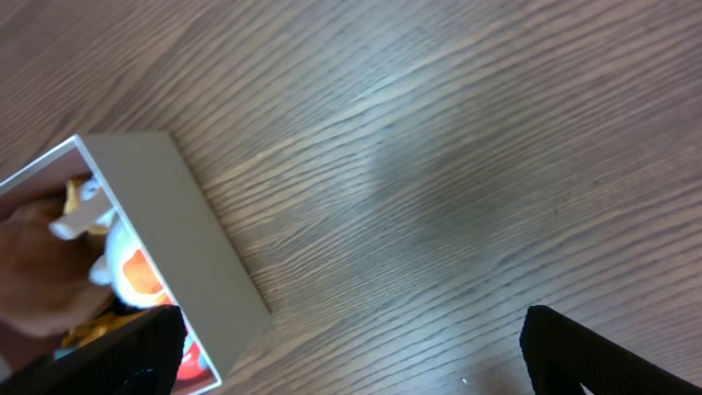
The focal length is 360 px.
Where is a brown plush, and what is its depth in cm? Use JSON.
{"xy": [52, 300], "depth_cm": 28.4}
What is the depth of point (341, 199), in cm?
29.9
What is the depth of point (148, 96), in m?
0.311
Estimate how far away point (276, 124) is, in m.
0.295
